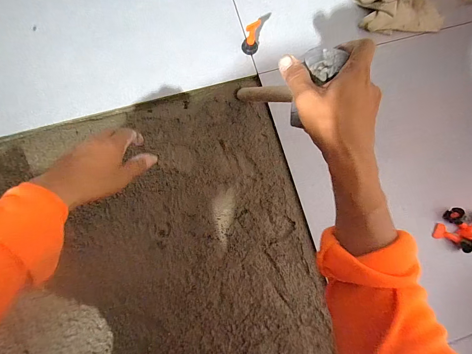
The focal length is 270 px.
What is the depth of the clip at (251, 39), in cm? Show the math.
Edge pixels: (256, 20), (251, 55)
Actual size: about 6.9 cm
Size in the image = sqrt((256 - 251)^2 + (55 - 20)^2) = 35 px
Depth = focal length * actual size / size in the image = 270 * 6.9 / 35 = 53.2 cm
